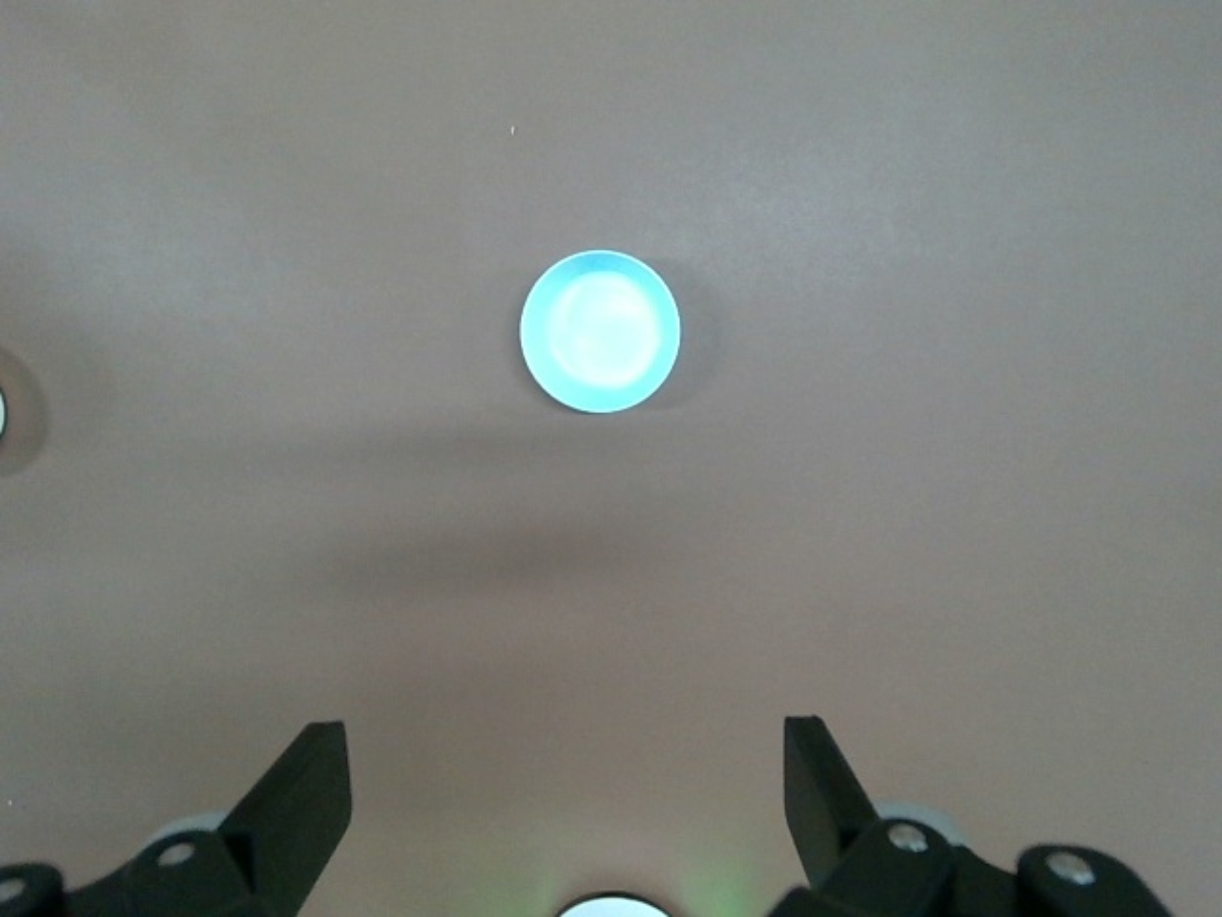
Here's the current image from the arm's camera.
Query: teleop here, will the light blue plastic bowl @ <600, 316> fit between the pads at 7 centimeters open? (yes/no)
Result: no
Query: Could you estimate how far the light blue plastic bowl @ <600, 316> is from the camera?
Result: That's 583 millimeters.
